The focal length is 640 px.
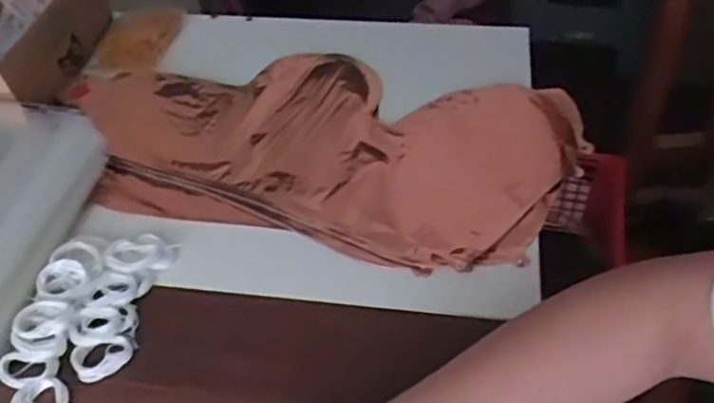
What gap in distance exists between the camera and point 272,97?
1.907ft

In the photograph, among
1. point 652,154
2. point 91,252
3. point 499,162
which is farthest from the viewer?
point 652,154

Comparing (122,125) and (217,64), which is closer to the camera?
(122,125)

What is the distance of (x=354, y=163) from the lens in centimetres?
50.9

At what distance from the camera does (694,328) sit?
342 millimetres

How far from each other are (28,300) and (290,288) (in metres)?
0.175

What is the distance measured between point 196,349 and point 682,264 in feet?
0.993

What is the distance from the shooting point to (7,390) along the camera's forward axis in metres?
0.402

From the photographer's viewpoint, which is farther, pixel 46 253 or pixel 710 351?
pixel 46 253

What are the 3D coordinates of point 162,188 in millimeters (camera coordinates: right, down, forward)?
(-157, -10, 515)

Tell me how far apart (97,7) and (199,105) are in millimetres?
164

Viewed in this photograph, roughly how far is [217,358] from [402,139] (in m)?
0.228

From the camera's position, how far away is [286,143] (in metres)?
0.565

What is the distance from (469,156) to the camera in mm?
505

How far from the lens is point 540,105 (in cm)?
56.9

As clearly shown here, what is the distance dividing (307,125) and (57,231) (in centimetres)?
22.0

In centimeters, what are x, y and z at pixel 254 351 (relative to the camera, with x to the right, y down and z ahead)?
(-6.5, 9.6, 40.7)

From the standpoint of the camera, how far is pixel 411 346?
41.7 centimetres

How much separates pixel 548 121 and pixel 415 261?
0.657 ft

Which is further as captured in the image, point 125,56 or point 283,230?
point 125,56

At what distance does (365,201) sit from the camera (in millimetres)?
486

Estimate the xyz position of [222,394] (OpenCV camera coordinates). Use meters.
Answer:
(-0.083, 0.119, 0.393)

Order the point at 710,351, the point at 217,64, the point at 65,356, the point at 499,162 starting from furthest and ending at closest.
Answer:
the point at 217,64 → the point at 499,162 → the point at 65,356 → the point at 710,351
